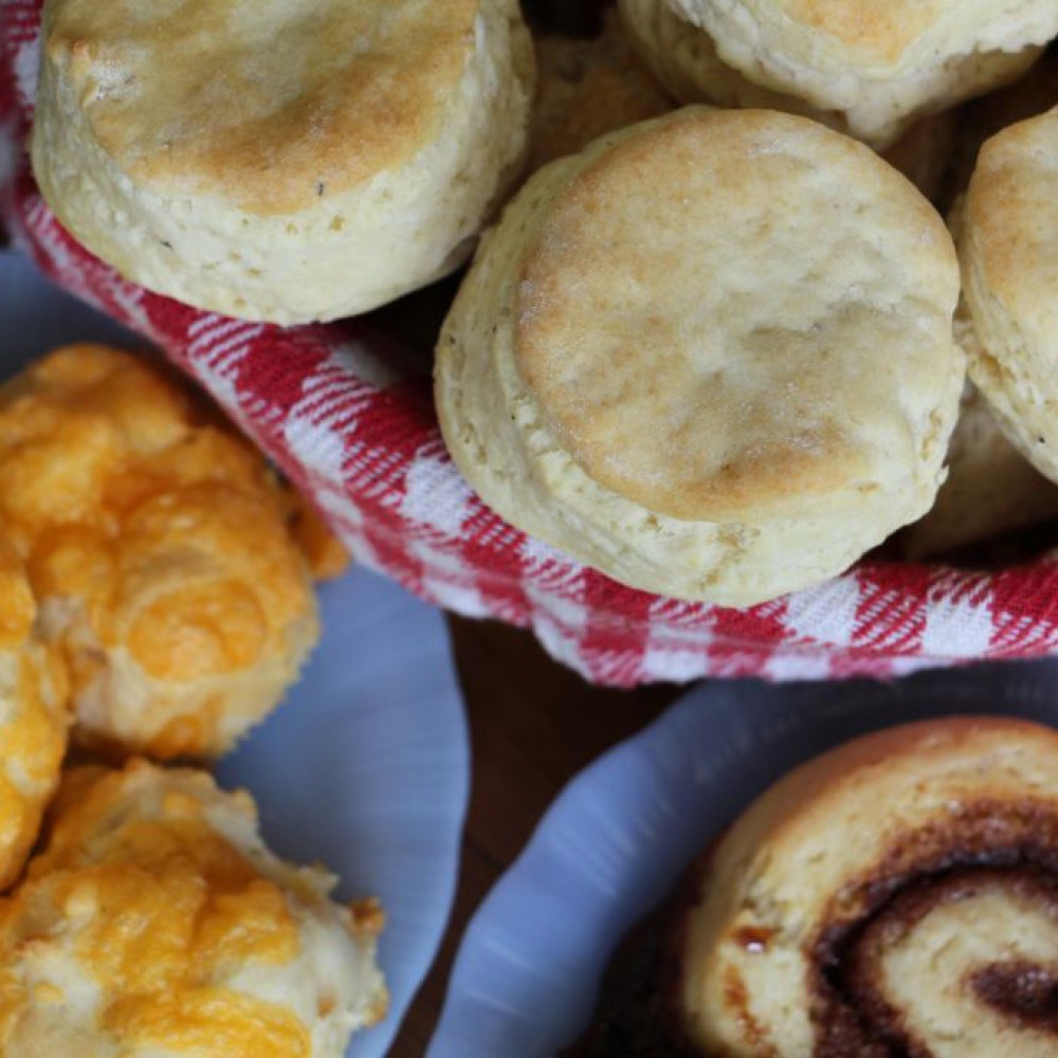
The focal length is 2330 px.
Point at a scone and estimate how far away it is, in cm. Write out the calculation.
Location: (707, 358)
Edge pixels: (440, 413), (952, 303)
Size in the image = √((952 - 440)² + (413 - 303)²) = 524 px
True size ≈ 6.5 cm
Distance from the camera = focal length × true size / size in the image = 2330 × 6.5 / 524 = 28.9 cm
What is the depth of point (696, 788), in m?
0.382
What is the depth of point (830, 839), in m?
0.345
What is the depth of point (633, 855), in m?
0.378
